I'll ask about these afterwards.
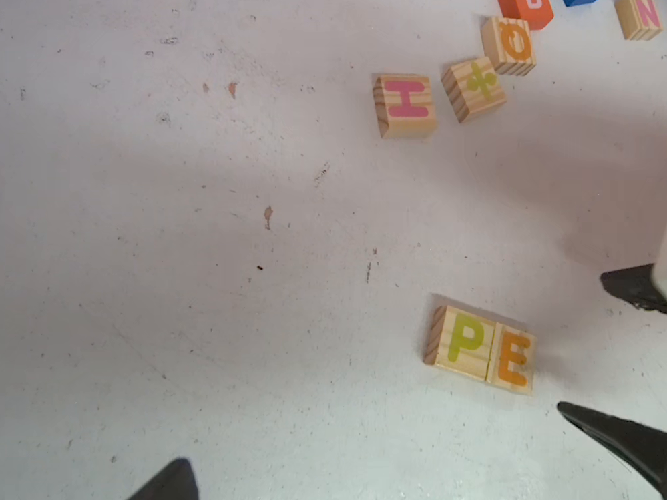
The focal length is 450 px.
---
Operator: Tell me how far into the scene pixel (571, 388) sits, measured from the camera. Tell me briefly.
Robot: About 24.7 centimeters from the camera.
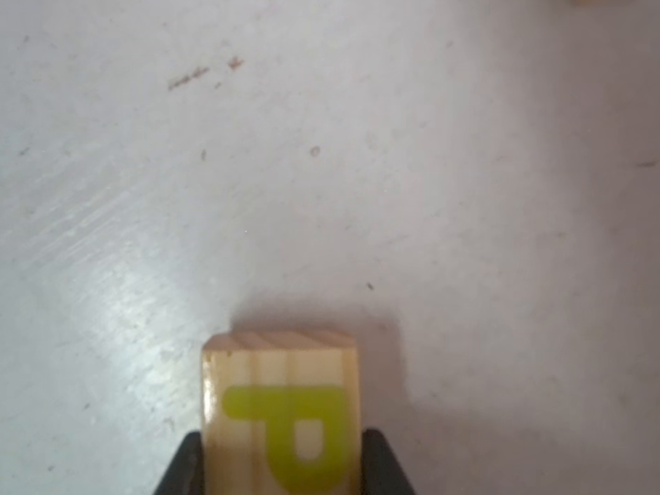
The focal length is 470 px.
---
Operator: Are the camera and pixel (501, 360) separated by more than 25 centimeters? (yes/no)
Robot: no
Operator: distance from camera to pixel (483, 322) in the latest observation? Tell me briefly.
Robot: The camera is 10.7 centimeters from pixel (483, 322) in the latest observation.
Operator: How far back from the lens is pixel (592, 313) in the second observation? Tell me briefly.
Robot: Roughly 10.7 centimeters from the viewpoint.
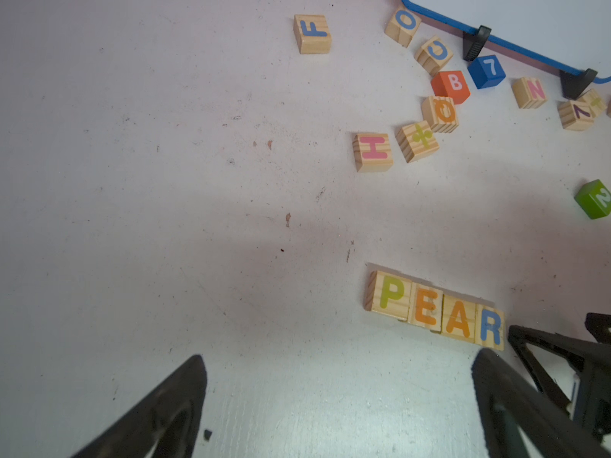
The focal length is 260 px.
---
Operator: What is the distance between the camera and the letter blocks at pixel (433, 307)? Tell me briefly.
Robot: The camera is 19.4 centimeters from the letter blocks at pixel (433, 307).
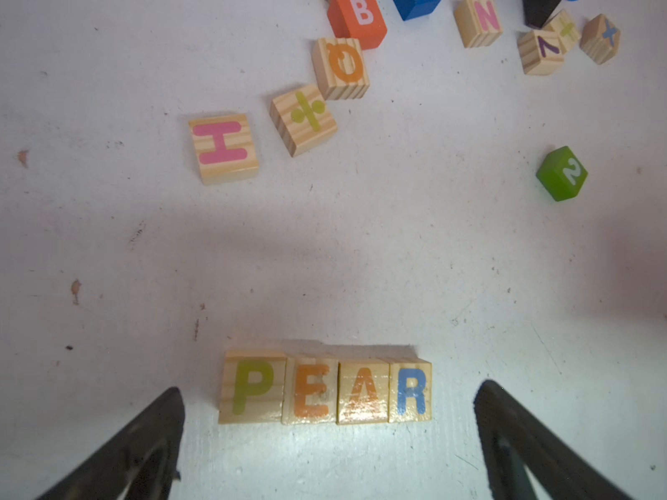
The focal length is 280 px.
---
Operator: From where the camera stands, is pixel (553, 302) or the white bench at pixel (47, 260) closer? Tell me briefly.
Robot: The white bench at pixel (47, 260), by the look of it.
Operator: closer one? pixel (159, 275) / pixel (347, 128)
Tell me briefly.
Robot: Pixel (159, 275), it seems.
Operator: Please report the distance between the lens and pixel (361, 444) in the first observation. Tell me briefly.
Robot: 21.7 centimeters from the camera.
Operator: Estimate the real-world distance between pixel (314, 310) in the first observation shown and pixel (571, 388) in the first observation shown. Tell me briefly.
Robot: About 15.8 centimeters.
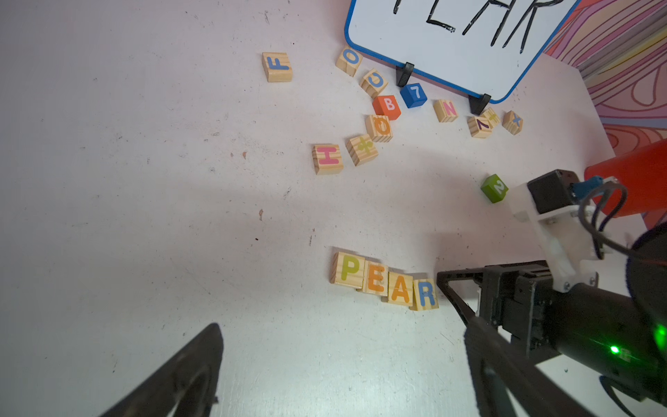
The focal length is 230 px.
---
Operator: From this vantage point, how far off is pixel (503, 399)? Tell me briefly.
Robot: 7.6 centimeters or so.
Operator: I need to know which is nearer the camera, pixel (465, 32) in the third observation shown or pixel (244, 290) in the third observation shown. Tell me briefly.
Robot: Pixel (244, 290) in the third observation shown is closest.
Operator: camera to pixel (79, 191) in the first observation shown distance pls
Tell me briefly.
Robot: Depth: 21.1 centimeters.
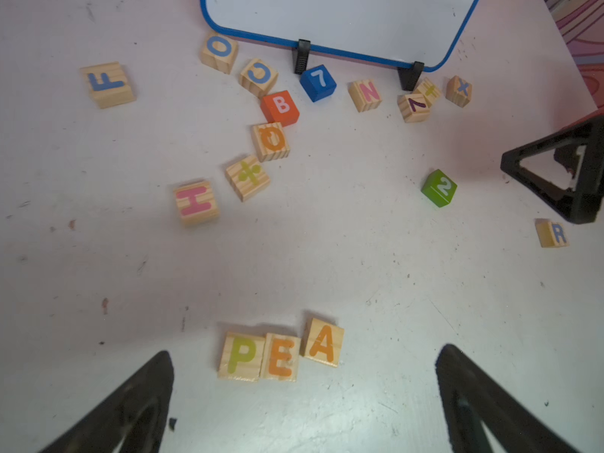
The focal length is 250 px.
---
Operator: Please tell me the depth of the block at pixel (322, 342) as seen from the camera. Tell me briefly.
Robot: Looks like 20.9 centimeters.
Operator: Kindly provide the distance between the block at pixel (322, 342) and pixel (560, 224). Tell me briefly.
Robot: ~36.0 centimeters
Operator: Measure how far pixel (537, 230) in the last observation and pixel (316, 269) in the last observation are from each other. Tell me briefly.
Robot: approx 31.8 centimeters
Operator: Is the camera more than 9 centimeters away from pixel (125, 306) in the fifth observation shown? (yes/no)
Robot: yes
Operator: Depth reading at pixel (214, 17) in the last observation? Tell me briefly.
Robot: Roughly 24.3 centimeters from the viewpoint.
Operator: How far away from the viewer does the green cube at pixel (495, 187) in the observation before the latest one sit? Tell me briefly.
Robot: Depth: 34.4 centimeters.
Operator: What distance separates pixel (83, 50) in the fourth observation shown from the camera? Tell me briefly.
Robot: Its depth is about 13.4 centimeters.
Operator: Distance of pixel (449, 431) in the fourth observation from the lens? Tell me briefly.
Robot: Close to 18.6 centimeters.
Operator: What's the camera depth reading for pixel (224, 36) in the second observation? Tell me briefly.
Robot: 10.1 centimeters or so.
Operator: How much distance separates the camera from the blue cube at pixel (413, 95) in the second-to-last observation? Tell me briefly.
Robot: Around 34.4 centimeters.
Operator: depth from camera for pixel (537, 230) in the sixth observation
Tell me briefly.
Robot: Somewhere near 34.5 centimeters.
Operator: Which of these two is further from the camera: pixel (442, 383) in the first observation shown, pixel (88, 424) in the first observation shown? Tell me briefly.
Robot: Pixel (442, 383) in the first observation shown lies farther out.
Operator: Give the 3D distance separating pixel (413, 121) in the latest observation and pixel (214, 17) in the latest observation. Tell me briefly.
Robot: Estimated: 24.9 centimeters.
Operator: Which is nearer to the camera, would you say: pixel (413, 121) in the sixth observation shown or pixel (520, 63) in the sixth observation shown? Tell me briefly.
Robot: That would be pixel (413, 121) in the sixth observation shown.
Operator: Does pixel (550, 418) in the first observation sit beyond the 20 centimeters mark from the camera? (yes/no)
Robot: yes
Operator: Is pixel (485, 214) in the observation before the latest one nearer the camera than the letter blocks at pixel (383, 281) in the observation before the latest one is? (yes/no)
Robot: no
